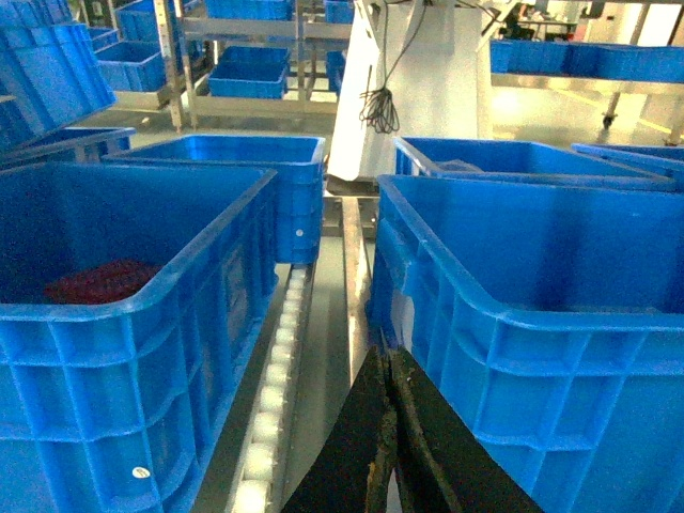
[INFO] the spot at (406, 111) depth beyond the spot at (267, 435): 36.4 inches.
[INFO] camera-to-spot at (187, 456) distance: 11.1 inches.
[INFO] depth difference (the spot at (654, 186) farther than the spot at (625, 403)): 15.3 inches.
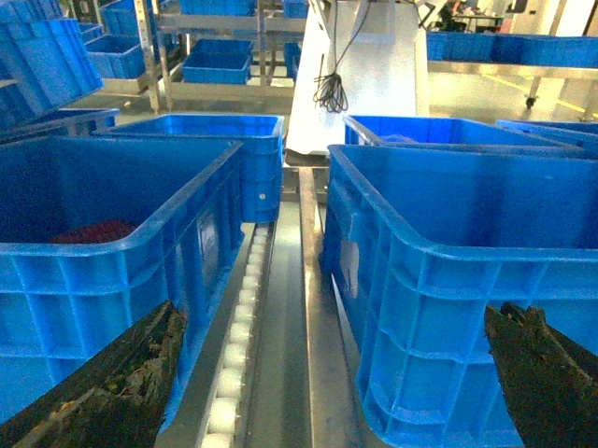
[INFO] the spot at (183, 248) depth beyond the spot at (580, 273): 4.4 inches.
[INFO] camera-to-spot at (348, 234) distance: 12.7 inches.
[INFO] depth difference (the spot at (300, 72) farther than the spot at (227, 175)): 34.4 inches.
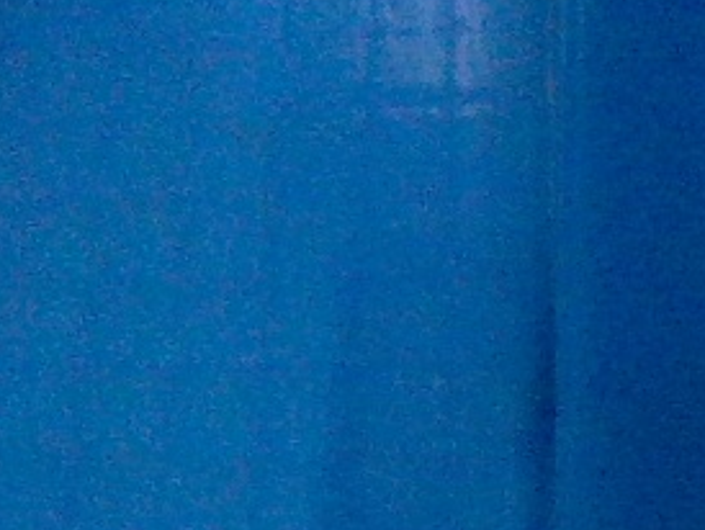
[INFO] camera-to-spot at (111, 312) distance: 10.0 inches.
